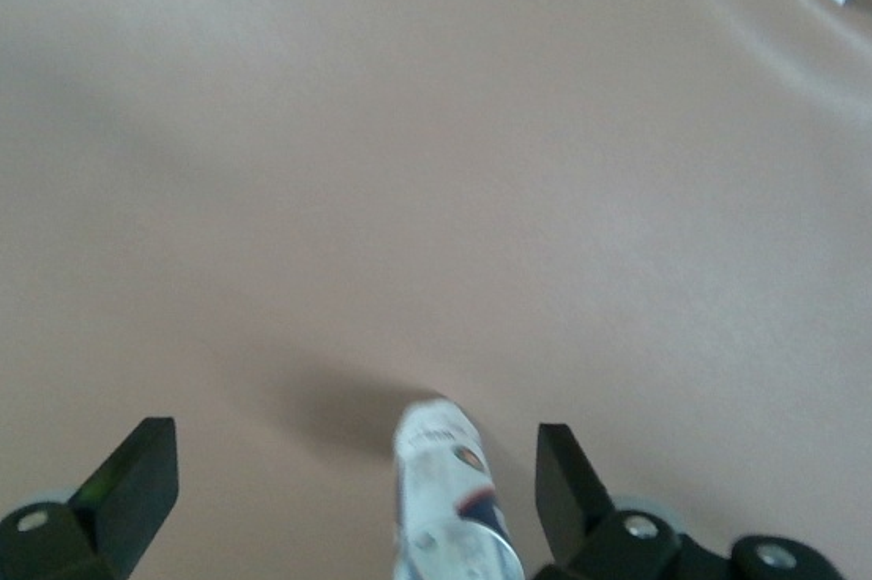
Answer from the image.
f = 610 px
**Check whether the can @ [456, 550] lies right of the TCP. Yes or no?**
Yes.

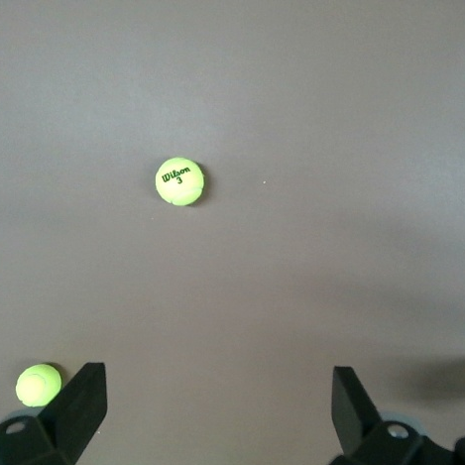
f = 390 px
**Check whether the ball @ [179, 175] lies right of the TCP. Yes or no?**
No.

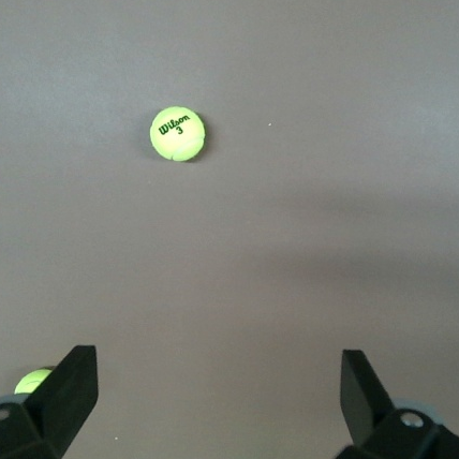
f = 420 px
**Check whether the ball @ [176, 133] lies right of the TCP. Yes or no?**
No.

